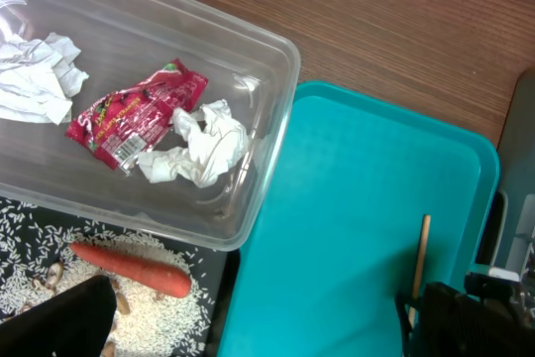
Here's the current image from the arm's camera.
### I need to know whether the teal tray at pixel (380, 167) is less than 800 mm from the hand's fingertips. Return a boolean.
True

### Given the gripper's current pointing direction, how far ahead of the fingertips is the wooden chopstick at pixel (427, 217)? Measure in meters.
Something like 0.279 m.

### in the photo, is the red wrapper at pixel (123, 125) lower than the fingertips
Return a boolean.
False.

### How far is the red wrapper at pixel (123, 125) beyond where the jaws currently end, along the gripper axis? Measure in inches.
The red wrapper at pixel (123, 125) is 9.5 in ahead.

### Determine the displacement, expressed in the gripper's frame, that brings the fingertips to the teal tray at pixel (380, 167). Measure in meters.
The hand-frame displacement from the fingertips to the teal tray at pixel (380, 167) is 0.139 m right, 0.090 m down and 0.294 m forward.

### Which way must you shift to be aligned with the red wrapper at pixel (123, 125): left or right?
From what I can see, left.

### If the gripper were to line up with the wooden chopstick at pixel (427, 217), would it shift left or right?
Right, I think.

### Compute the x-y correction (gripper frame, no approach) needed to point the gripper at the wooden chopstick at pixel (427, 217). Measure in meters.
In the gripper's frame, pointing the fingers straight at the wooden chopstick at pixel (427, 217) calls for a shift of 0.205 m right and 0.154 m down.

